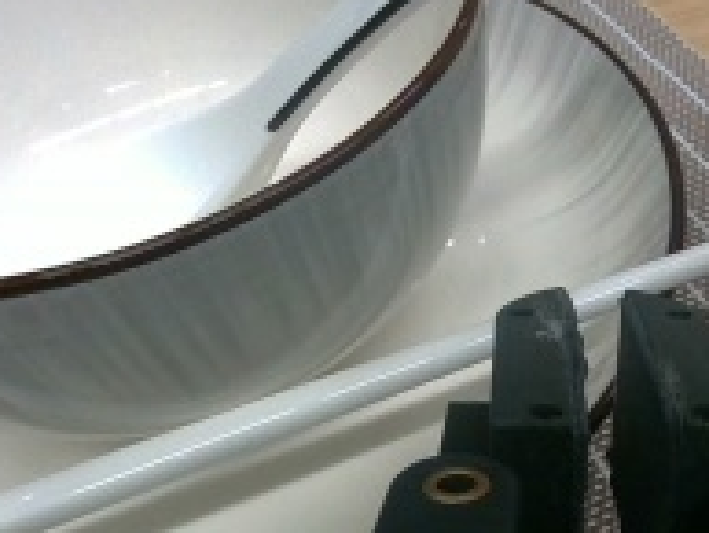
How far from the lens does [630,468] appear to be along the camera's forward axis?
8.0 cm

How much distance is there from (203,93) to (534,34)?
0.075 m

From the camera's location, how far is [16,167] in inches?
6.44

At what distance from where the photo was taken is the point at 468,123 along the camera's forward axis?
116 millimetres

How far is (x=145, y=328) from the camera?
0.095 metres

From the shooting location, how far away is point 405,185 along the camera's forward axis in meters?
0.104

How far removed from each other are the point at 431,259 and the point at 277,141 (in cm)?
3.1

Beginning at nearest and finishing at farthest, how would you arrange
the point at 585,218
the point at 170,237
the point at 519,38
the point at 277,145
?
the point at 170,237, the point at 277,145, the point at 585,218, the point at 519,38

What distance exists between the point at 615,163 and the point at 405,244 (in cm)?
6.7

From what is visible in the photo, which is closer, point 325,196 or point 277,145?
point 325,196

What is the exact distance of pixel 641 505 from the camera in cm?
7.5

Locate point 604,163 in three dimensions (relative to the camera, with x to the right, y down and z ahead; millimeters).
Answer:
(52, -22, 162)

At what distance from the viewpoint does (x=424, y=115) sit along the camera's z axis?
10.1 centimetres

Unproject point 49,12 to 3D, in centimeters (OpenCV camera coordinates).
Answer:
(-5.6, -4.7, 16.8)

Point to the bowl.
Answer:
[16, 262]

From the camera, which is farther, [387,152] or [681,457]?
[387,152]

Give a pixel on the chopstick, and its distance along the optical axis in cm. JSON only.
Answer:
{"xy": [292, 406], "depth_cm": 9.8}

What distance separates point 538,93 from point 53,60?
0.100 metres

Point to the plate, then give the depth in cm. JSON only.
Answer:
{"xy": [567, 130], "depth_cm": 17.5}

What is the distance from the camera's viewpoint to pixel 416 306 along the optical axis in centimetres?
16.3
